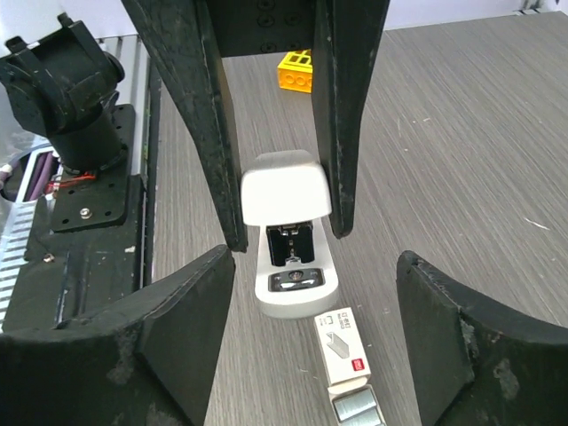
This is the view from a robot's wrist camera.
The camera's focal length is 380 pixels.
- Guess how far point (322, 353) is from the lens. Measure in inches. No need to be exact. Don't use digits.
- eleven inches
- What's the z-distance of point (90, 101) from the camera? Measure in inches. No need to be exact. Don't use digits.
- fifteen inches
- Measure point (244, 94) to point (226, 108), straight line. Measure in inches. No need to be exact. Don't use digits.
- seventeen inches
- Which is nearer to us in this shot, point (205, 314) or point (244, 94)?
- point (205, 314)
- Which sits further from the lens, point (374, 130) or point (110, 391)?
- point (374, 130)
- Tell me the distance from the viewpoint to point (226, 108). Measure in inches. No need to be exact. Don't use digits.
- four inches
